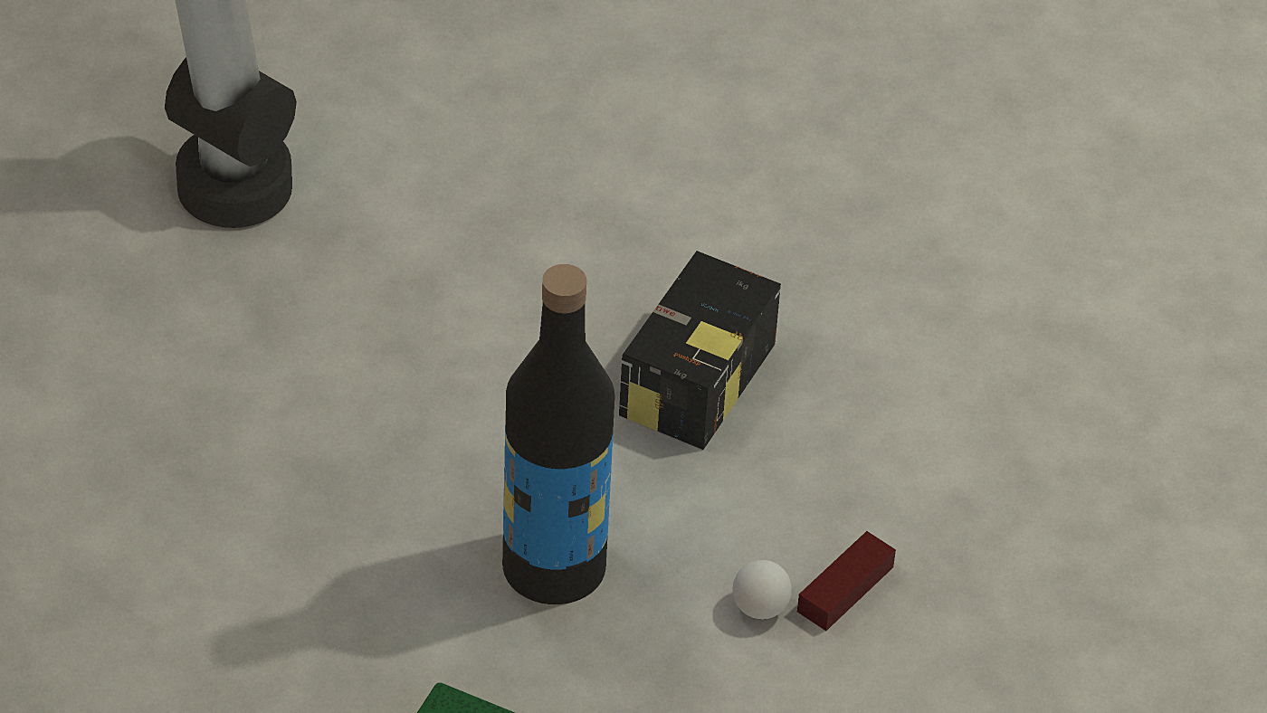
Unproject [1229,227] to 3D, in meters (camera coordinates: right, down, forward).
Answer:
(0.476, -0.103, 3.138)

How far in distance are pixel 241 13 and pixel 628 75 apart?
1.329 ft

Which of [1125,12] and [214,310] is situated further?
[1125,12]

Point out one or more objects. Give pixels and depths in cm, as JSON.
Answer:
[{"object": "bottle", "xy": [557, 454], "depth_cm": 272.8}, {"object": "block", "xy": [846, 581], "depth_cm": 284.8}]

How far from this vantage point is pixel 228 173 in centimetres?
307.2

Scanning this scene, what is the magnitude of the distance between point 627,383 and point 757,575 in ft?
0.678

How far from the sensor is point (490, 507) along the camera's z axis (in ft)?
9.546

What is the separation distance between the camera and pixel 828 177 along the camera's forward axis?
315.8cm

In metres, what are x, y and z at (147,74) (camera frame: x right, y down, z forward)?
(-0.397, -0.230, 3.209)

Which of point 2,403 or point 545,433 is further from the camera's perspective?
point 2,403

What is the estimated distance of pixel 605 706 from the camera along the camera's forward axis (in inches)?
109.78

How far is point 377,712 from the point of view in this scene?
9.110 feet

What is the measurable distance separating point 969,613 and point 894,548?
72 mm

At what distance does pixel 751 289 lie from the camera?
2.975 metres

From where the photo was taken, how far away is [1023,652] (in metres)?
2.836

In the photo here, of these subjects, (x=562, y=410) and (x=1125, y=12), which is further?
(x=1125, y=12)

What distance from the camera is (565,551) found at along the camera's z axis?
280.6cm

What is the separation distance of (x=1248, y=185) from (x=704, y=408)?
1.768 ft
